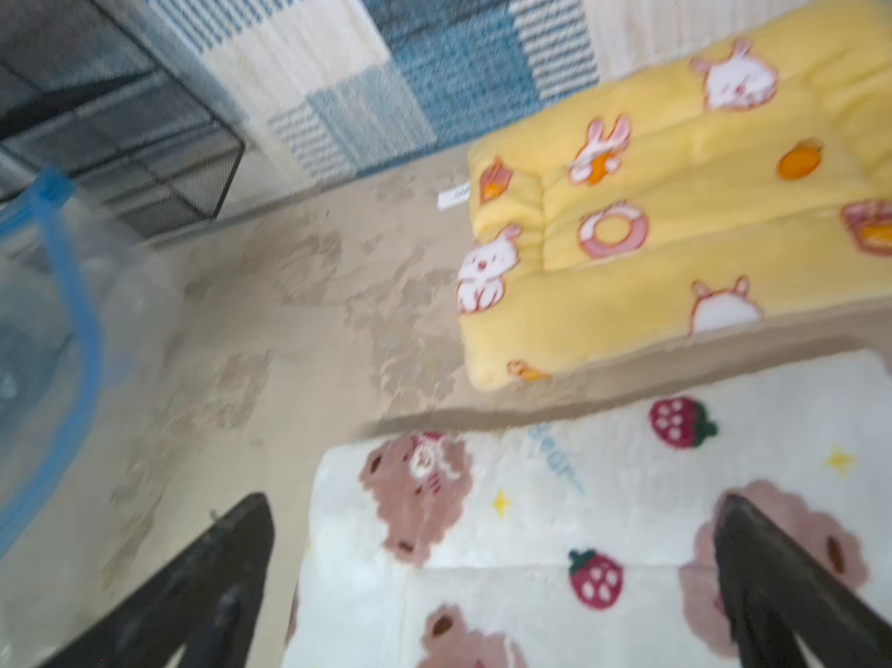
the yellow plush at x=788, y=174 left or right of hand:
right
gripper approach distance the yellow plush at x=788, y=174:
24 centimetres
